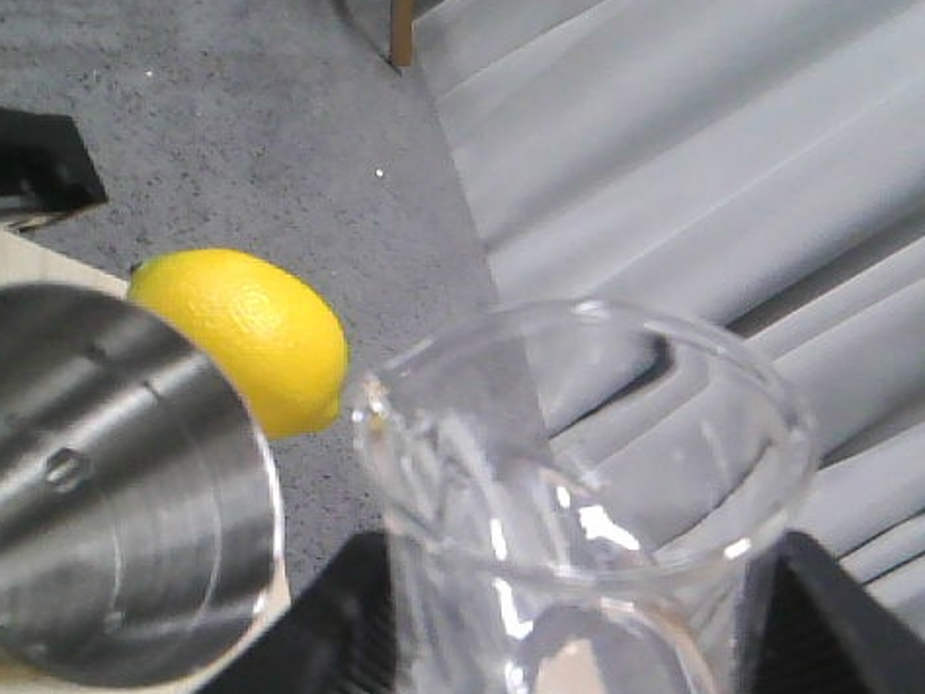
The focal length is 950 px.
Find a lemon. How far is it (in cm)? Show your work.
Position in the image: (266, 328)
Opposite edges: (178, 251), (338, 409)
Size in pixels = sqrt((338 - 178)^2 + (409 - 251)^2) = 225 px
Physical size: about 8.2 cm
Distance = focal length * physical size / size in pixels = 950 * 8.2 / 225 = 34.6 cm
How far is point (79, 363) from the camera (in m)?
0.108
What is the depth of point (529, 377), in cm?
11.3
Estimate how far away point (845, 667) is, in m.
0.085
